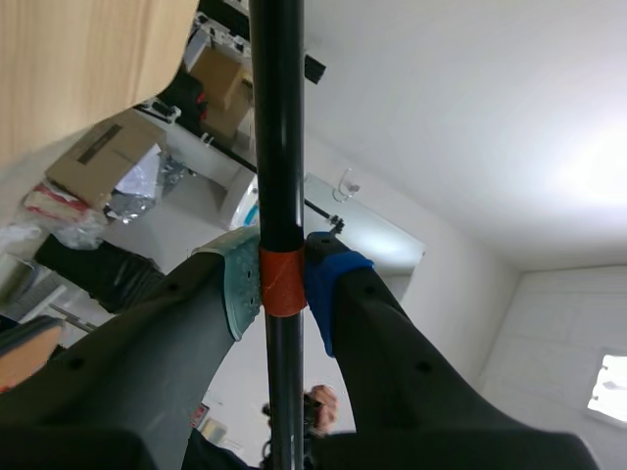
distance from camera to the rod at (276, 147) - 0.10 m.
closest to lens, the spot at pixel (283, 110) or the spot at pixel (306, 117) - The spot at pixel (283, 110).
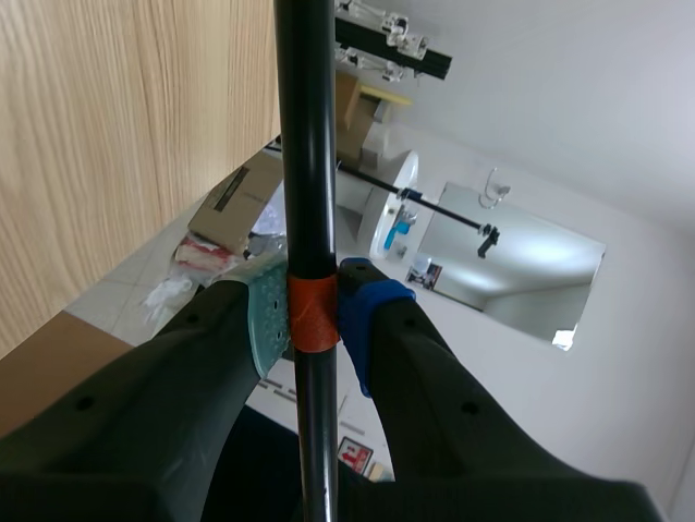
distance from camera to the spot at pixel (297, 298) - 0.12 m.
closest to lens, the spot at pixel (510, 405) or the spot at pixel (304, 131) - The spot at pixel (304, 131).
